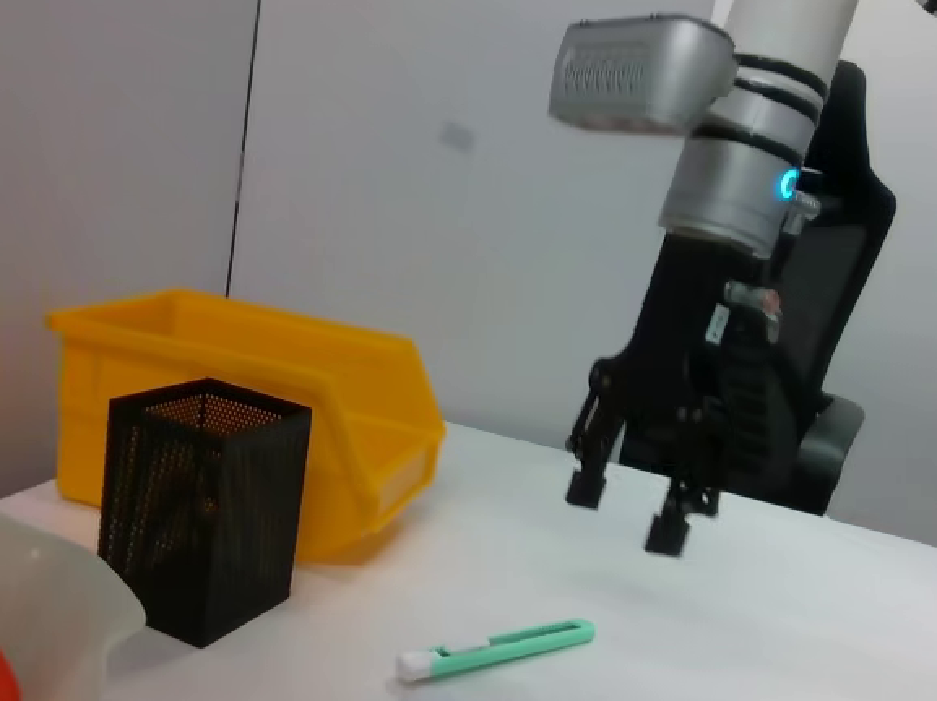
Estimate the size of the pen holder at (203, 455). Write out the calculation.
Actual span ≈ 13.8 cm
Edges: (187, 642), (213, 380)
Apparent span = √((213 − 187)² + (642 − 380)²) = 263 px
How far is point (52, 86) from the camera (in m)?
0.650
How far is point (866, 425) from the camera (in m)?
2.404
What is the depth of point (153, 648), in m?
0.476
